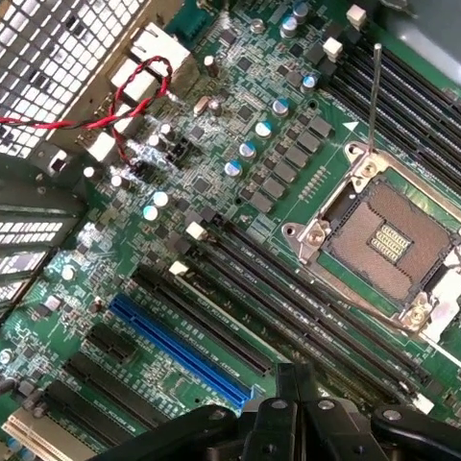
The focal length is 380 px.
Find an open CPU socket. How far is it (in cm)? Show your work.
Position in the image: (386, 240)
Edges: (349, 298), (434, 187)
Size in pixels = √((434 - 349)² + (298 - 187)²) = 140 px
True size ≈ 7.7 cm
Distance = focal length · true size / size in pixels = 380 · 7.7 / 140 = 20.9 cm
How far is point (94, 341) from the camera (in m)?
0.200
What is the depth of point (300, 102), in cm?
20.7
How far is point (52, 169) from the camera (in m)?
0.181
